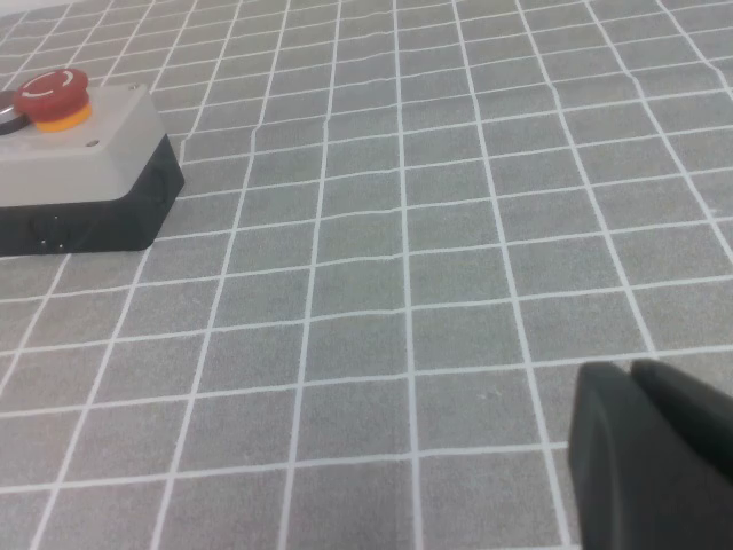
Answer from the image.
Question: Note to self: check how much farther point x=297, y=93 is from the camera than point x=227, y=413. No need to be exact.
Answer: 8 inches.

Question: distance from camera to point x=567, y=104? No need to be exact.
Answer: 17 inches.

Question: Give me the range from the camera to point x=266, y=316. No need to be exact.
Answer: 13 inches.

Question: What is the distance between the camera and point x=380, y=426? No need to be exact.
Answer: 11 inches.

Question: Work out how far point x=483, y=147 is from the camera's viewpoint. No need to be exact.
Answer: 16 inches.

